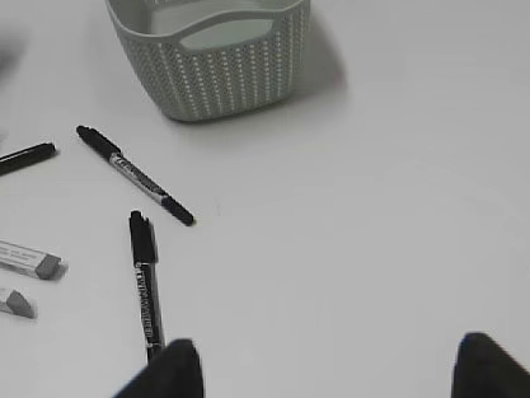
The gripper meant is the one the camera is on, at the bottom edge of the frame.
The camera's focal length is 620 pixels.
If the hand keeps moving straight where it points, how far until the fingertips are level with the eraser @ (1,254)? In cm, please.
29.1 cm
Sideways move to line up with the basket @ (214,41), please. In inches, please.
3.3 in to the left
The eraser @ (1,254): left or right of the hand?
left
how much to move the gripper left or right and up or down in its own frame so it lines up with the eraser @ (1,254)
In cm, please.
21.6 cm to the left, 10.3 cm down
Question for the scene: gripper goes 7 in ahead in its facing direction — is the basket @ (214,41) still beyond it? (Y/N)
Y
